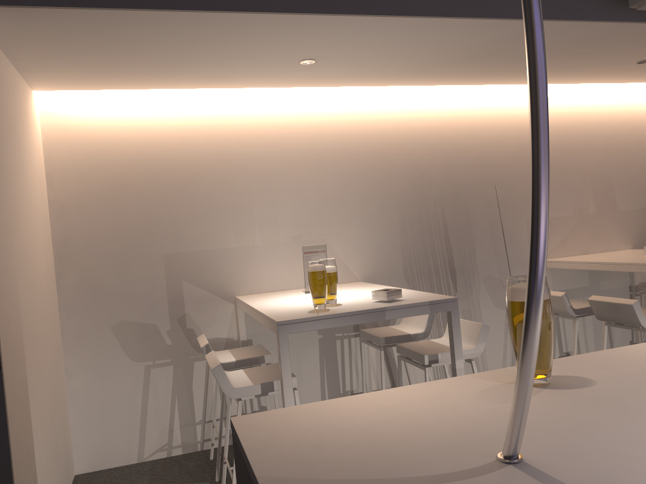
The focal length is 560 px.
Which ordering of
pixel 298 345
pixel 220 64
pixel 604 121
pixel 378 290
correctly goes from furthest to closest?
pixel 604 121 > pixel 298 345 > pixel 220 64 > pixel 378 290

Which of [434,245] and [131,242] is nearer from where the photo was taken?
[131,242]

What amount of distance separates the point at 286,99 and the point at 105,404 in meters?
2.58

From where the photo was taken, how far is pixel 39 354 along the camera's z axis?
3.12 metres

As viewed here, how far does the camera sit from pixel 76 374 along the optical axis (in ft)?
12.6

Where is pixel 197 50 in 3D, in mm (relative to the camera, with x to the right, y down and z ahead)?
(-711, -1090, 3176)

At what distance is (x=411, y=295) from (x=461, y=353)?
0.44m

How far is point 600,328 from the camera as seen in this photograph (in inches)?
201

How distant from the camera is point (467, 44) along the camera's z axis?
3519 mm

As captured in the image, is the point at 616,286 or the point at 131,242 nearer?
the point at 131,242

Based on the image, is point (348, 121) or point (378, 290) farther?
point (348, 121)

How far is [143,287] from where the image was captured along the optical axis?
157 inches

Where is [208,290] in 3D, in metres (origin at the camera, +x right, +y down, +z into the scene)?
(-0.84, 0.36, 4.11)

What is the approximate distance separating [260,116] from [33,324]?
7.02ft

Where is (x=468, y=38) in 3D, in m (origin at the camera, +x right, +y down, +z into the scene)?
(0.89, -1.24, 3.41)

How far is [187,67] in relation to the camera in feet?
11.4

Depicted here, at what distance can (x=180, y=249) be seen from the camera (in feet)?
13.3

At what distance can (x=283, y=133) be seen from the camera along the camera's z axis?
14.1ft

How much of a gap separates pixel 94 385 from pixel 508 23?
3.54m

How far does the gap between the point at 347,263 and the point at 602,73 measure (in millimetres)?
2615

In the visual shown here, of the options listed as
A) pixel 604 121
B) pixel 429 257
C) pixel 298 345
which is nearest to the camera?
pixel 298 345

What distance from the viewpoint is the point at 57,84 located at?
3.56 metres

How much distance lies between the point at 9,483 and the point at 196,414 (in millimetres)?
1750
